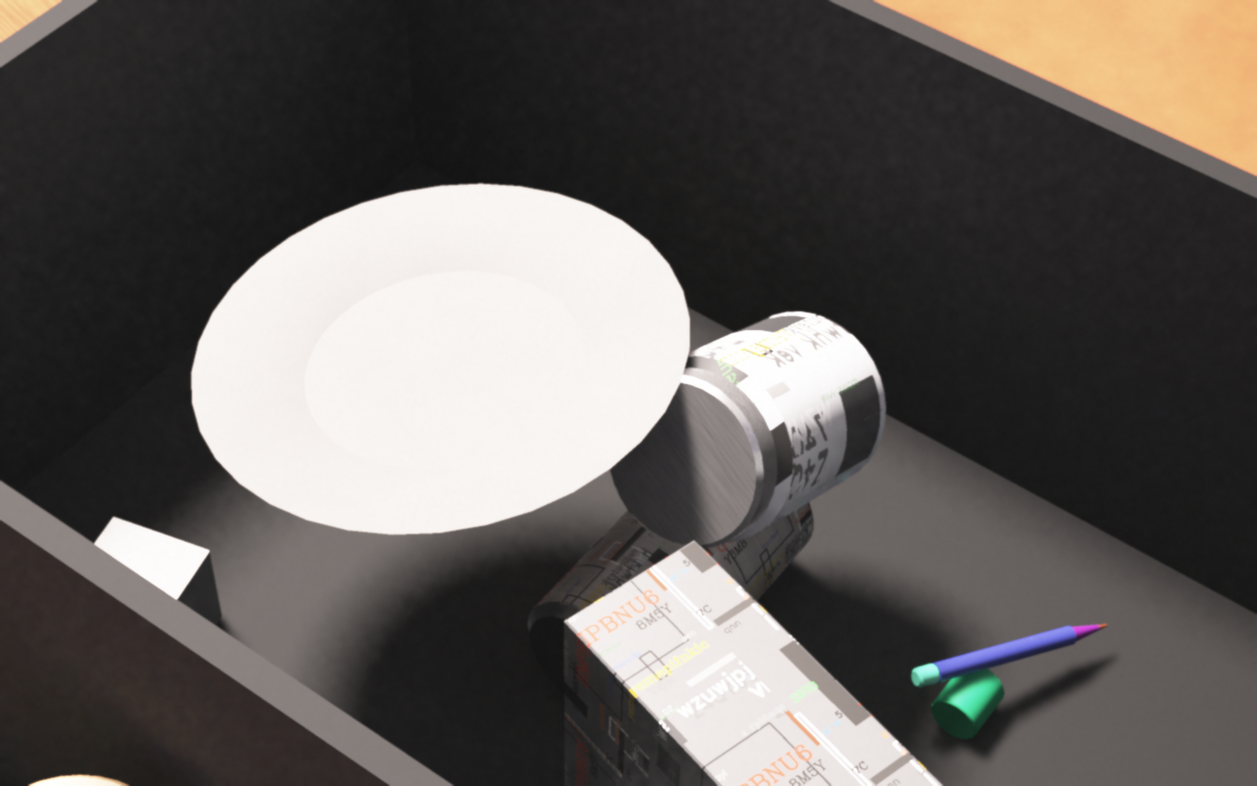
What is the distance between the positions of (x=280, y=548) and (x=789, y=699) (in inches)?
12.31

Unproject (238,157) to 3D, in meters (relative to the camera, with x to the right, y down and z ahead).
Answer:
(-0.179, -0.108, 1.038)

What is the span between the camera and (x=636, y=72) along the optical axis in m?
1.018

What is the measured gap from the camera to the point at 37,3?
125.3 cm

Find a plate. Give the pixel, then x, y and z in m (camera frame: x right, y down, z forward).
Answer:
(440,359), at (-0.073, -0.013, 0.876)

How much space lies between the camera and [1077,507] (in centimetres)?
101.5

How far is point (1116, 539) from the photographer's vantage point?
1.011 metres

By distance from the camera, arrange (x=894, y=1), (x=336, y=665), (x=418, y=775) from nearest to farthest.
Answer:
(x=418, y=775)
(x=336, y=665)
(x=894, y=1)

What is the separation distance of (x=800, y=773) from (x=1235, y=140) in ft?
6.153

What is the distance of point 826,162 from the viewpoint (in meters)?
0.977

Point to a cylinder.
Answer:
(967, 702)

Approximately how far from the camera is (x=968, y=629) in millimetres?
977

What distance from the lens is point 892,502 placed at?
1023 mm

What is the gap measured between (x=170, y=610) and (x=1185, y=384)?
17.19 inches

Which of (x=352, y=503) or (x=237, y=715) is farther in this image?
(x=352, y=503)

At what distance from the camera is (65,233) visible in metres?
0.960

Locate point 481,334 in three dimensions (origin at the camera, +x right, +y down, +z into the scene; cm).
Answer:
(-5.7, -2.3, 88.4)

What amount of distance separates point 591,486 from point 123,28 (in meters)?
0.288

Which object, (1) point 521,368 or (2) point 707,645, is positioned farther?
(1) point 521,368
